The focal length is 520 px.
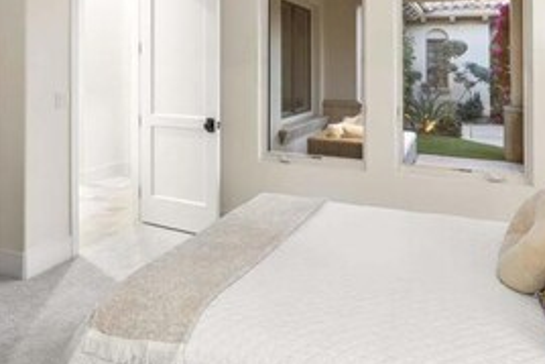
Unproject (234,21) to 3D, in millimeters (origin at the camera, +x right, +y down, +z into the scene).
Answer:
(-311, -1313, 4019)

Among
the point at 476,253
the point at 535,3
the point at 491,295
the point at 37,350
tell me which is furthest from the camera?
the point at 535,3

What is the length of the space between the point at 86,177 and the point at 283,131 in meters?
2.99

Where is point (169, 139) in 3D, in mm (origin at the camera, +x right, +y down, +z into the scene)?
(-856, -375, 4222)

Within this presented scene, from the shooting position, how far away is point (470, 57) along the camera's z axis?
152 inches

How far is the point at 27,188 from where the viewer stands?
128 inches

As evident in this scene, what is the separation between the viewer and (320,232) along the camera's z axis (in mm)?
2296

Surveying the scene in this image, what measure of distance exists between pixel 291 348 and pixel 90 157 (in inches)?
211

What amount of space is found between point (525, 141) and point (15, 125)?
334 cm

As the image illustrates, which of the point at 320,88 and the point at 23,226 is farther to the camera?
the point at 320,88

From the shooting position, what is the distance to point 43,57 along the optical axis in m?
3.22

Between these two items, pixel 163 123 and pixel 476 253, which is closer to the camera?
pixel 476 253

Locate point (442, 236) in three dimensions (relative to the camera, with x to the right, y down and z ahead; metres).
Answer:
(0.70, 0.20, 2.28)

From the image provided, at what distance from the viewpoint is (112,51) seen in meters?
6.33

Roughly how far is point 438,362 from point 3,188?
2.95 metres

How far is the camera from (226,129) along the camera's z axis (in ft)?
13.8

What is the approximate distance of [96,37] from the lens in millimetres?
6151

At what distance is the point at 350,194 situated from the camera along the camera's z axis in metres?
3.96

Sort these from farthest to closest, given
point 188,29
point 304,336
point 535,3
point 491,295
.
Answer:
point 188,29
point 535,3
point 491,295
point 304,336

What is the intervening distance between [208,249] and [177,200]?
2.30 metres

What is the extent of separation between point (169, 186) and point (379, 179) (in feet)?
5.48

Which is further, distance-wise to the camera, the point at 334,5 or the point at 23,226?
the point at 334,5

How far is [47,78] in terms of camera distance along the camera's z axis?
328cm
